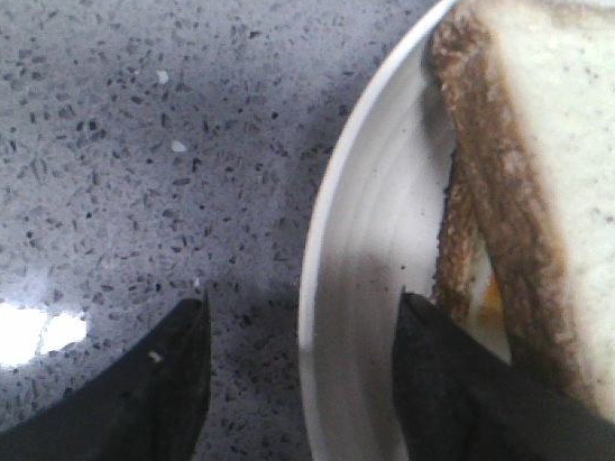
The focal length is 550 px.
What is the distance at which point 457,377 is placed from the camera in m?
0.085

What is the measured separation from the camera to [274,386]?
5.49 inches

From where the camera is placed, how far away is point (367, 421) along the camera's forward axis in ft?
0.447

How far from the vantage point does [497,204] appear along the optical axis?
11.3cm

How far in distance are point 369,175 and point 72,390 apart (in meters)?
0.086

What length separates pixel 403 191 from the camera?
142 mm

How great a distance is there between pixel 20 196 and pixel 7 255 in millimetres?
14

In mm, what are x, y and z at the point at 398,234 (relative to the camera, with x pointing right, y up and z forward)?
(24, -1, 143)

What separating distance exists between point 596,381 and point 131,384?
77mm

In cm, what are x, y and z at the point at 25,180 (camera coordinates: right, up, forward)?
(-6.5, 1.2, 12.7)

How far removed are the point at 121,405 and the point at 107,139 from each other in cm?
7.5

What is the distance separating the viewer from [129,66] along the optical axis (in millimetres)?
133

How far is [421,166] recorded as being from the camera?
0.473 ft

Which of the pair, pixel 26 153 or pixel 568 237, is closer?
pixel 568 237

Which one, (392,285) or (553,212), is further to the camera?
(392,285)

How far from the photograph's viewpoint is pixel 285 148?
0.141m

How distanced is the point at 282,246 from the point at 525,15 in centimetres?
7.7

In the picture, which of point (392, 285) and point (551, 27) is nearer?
point (551, 27)

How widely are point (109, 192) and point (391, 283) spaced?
0.243 ft

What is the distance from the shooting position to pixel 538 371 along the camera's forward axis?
0.106m

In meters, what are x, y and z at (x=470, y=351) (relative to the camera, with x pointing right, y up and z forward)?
(0.027, -0.020, 0.093)
